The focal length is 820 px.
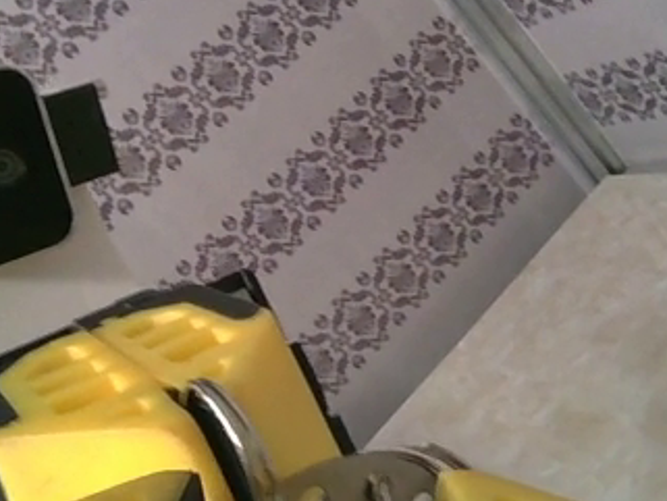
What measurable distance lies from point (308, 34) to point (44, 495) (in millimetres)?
716

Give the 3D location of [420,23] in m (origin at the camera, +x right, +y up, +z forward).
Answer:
(0.089, 0.232, 0.827)

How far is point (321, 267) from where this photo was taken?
80.6 centimetres

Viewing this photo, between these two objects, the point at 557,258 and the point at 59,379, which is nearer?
the point at 59,379

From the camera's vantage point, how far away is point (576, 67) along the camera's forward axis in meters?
0.81

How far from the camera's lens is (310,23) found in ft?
2.59

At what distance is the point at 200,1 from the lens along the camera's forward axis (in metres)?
0.75

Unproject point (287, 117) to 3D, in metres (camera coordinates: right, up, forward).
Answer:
(-0.045, 0.129, 0.786)

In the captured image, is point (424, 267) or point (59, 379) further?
point (424, 267)

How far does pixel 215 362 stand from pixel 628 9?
671 millimetres

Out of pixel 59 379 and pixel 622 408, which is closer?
pixel 59 379

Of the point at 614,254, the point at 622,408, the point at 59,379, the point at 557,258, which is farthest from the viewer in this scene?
the point at 557,258

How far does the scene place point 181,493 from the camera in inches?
3.35

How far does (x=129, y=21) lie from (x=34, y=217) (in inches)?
23.45

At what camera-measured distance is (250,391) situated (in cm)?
12.0

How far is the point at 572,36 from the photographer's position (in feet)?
2.56

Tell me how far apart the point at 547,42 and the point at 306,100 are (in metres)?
0.25

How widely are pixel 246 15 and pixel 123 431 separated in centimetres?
70.3

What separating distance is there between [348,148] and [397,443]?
0.28m

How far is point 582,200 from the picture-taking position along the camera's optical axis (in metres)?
0.90

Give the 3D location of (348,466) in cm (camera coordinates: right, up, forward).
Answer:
(0.2, -2.9, 11.2)

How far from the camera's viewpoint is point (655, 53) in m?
0.71

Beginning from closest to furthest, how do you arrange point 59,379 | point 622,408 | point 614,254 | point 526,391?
point 59,379 → point 622,408 → point 526,391 → point 614,254
